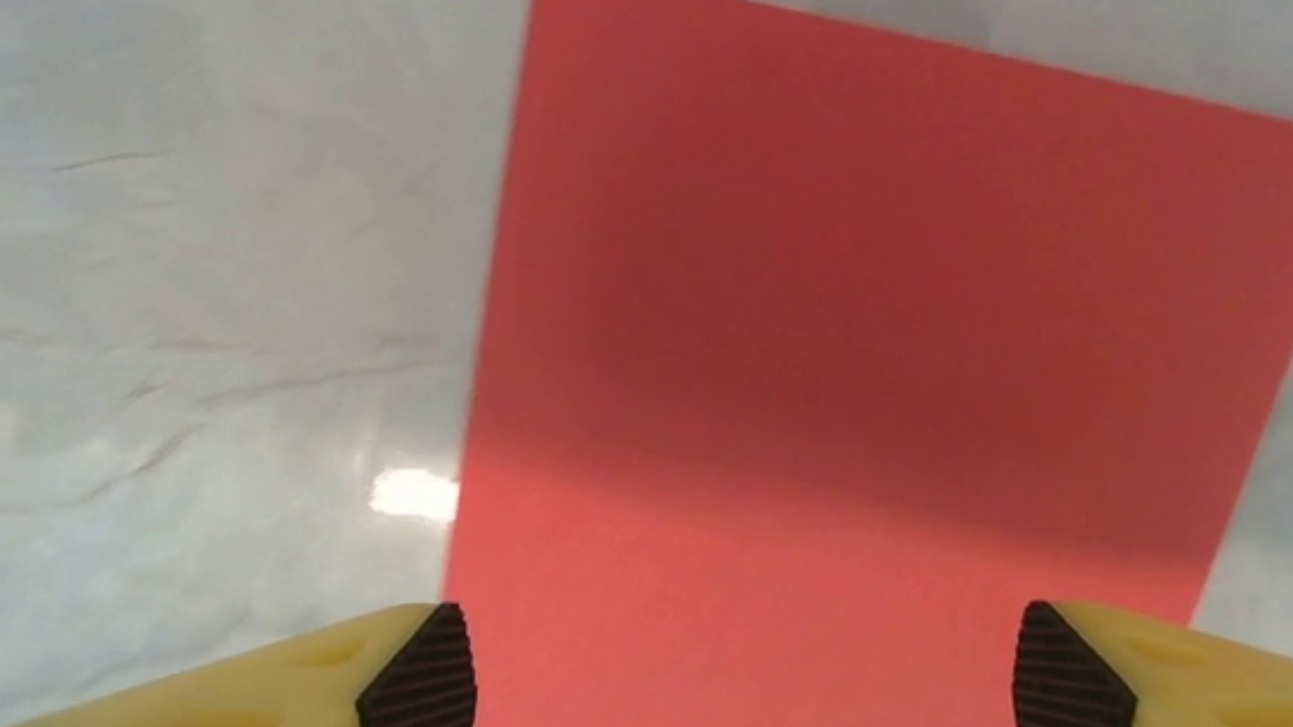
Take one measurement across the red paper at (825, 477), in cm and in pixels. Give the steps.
Physical span ≈ 9.6 cm
Edge pixels: (473, 402), (1209, 559)
Span in the image = √((1209 − 473)² + (559 − 402)²) = 753 px
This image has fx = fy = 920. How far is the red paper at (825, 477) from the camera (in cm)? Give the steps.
Distance from the camera = focal length × physical span ÷ span in the image = 920 × 9.6 ÷ 753 = 11.7 cm
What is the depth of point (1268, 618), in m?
0.114
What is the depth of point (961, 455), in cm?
11.4
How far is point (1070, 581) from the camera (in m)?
0.116
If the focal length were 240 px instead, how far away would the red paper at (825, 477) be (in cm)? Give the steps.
Distance from the camera = focal length × physical span ÷ span in the image = 240 × 9.6 ÷ 753 = 3.1 cm
